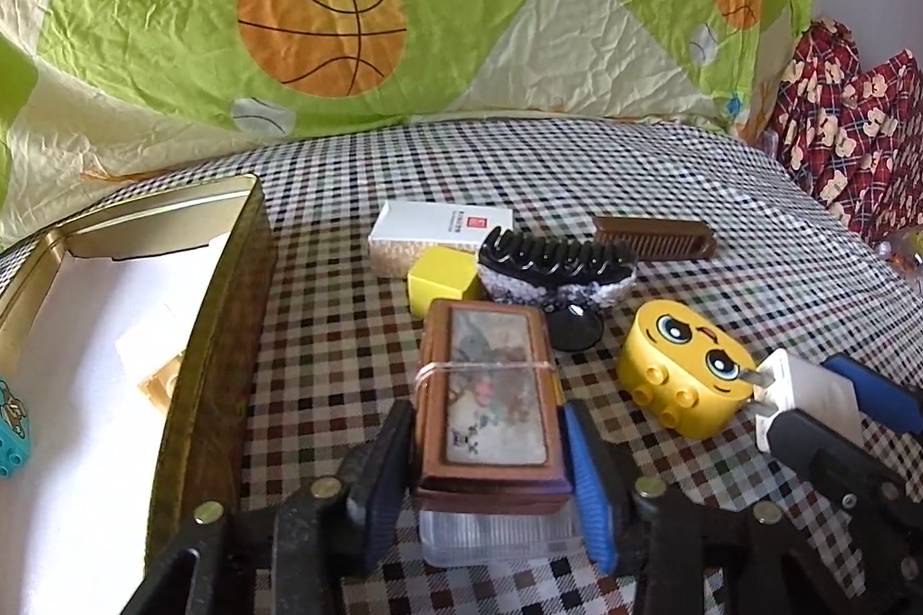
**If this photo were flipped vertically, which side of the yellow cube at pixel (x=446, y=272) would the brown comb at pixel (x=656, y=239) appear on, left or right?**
right

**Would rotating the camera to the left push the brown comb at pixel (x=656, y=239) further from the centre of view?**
yes

